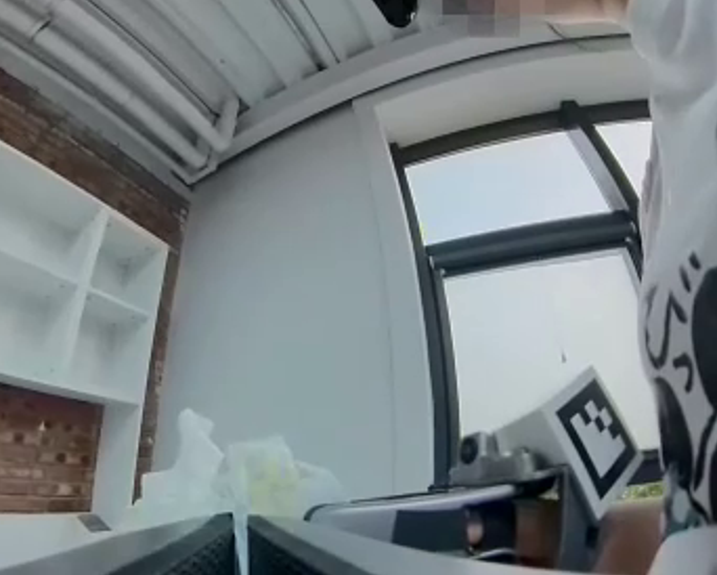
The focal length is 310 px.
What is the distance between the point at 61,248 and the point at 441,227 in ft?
5.125

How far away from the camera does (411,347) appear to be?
3.250ft

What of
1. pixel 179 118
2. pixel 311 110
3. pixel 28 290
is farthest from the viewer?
pixel 311 110

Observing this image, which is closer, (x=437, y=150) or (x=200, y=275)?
(x=200, y=275)

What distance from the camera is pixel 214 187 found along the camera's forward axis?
5.670ft

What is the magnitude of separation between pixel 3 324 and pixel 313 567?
3.866 feet

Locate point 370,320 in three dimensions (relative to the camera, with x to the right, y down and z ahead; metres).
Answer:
(0.039, 0.105, 1.078)

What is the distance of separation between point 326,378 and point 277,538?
974 mm

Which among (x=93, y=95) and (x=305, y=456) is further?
(x=93, y=95)

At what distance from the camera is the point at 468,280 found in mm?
1375

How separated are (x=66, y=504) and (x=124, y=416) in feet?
1.424

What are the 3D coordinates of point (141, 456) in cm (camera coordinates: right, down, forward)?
(-87.6, 70.1, 98.0)

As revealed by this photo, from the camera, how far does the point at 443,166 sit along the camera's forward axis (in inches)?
65.98

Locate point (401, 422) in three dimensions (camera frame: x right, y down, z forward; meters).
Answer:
(0.140, 0.378, 0.894)

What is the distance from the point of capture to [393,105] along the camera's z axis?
1.561m

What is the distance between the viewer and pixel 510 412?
1102mm

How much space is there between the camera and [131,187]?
1.343 m

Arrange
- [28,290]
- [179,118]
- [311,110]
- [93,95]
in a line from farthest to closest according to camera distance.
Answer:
1. [311,110]
2. [179,118]
3. [93,95]
4. [28,290]

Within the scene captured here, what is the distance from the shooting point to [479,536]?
0.410 ft

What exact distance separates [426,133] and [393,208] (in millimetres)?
735

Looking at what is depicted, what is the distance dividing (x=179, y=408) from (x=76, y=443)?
46.0 centimetres

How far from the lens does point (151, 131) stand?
125.7 centimetres

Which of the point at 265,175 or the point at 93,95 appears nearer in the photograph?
the point at 93,95
